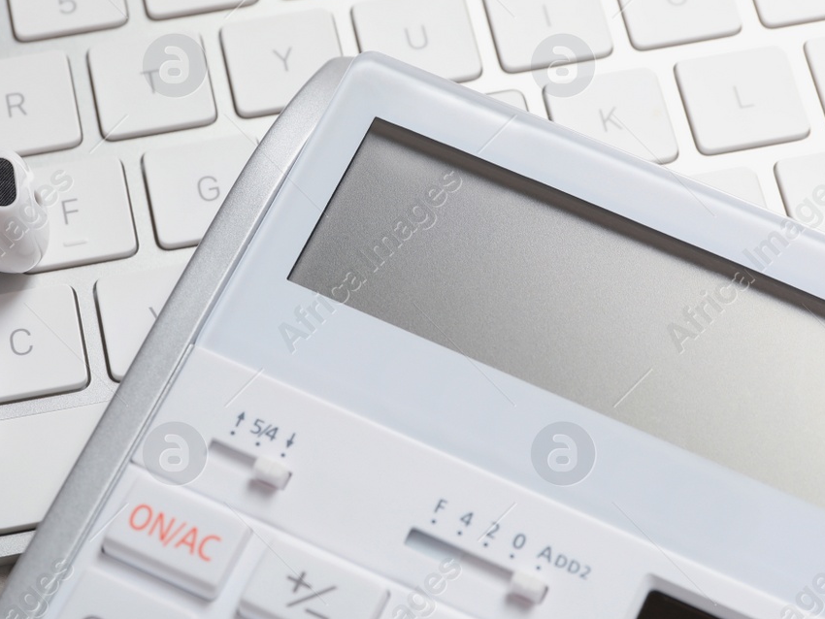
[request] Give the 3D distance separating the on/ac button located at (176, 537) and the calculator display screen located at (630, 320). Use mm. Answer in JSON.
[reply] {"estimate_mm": 59}
